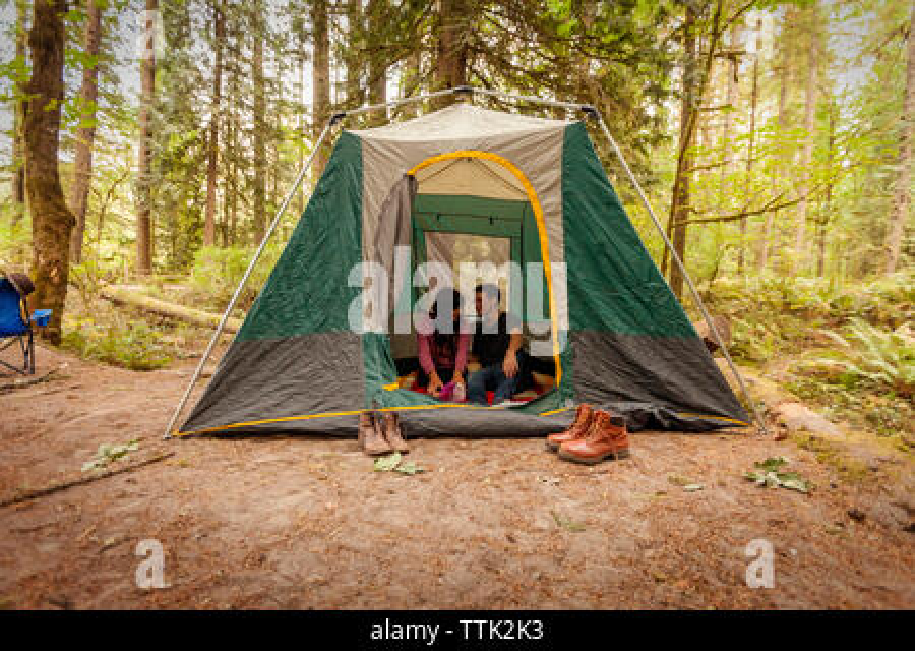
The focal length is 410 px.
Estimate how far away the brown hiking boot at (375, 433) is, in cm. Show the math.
Edge pixels: (374, 411), (374, 456)
Actual size ≈ 27.8 cm
Size in the image = 456 − 411 = 45 px
Distance = focal length × actual size / size in the image = 410 × 27.8 / 45 = 253.3 cm
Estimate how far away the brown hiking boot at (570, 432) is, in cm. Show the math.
Edge pixels: (550, 450), (593, 408)
Actual size ≈ 38.6 cm
Size in the image = √((593 − 550)² + (450 − 408)²) = 60 px
Distance = focal length × actual size / size in the image = 410 × 38.6 / 60 = 263.8 cm
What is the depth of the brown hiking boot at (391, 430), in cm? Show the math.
Edge pixels: (385, 411), (400, 453)
Actual size ≈ 28.9 cm
Size in the image = √((400 − 385)² + (453 − 411)²) = 45 px
Distance = focal length × actual size / size in the image = 410 × 28.9 / 45 = 263.3 cm
